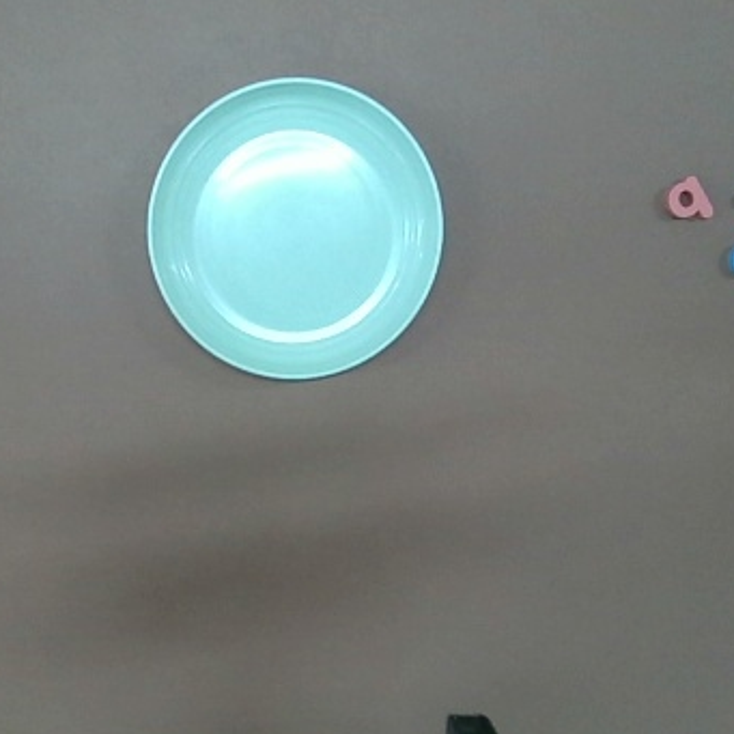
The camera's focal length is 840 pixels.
Q1. Determine whether the green plate at (293, 214) is wider than 0.1 m. Yes or no?
A1. Yes.

